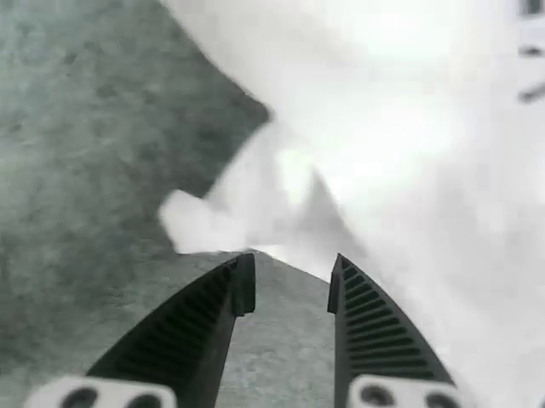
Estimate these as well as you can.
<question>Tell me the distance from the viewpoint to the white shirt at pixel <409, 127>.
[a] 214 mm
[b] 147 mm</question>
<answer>[b] 147 mm</answer>
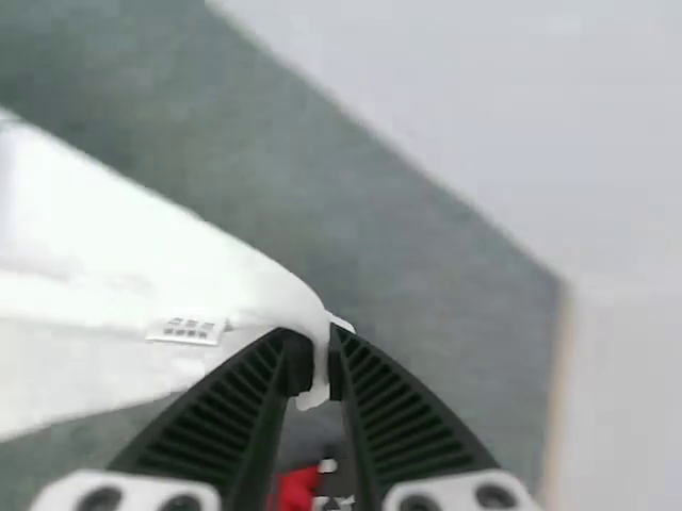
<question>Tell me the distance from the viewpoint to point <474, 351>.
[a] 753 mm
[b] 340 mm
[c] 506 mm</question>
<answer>[c] 506 mm</answer>
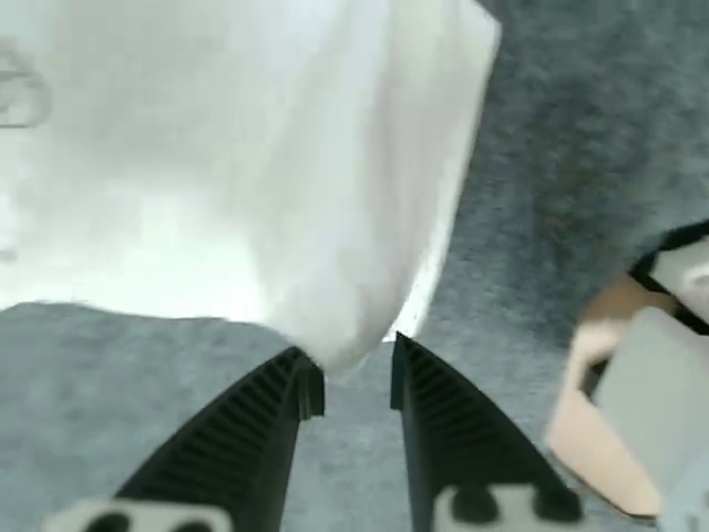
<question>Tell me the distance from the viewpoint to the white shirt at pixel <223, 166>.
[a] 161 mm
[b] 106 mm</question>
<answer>[a] 161 mm</answer>
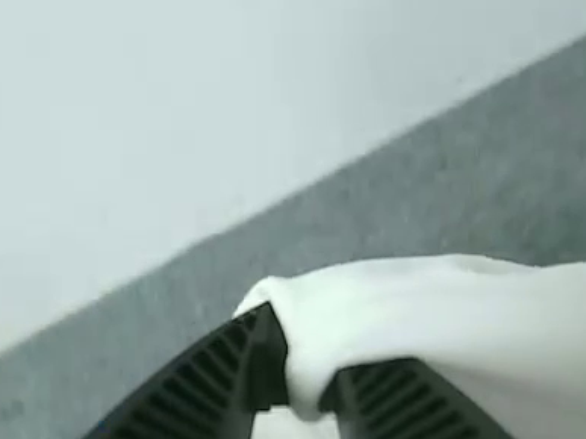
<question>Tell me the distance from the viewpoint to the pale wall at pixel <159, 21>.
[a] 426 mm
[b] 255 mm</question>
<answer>[a] 426 mm</answer>
